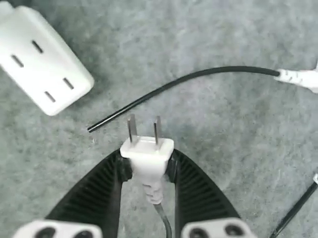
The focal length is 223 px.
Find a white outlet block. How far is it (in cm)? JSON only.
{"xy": [42, 59], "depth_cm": 11.1}
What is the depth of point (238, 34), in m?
0.144
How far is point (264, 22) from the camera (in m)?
0.145
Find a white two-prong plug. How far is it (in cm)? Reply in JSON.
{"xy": [147, 151], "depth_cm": 11.6}
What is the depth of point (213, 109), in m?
0.158
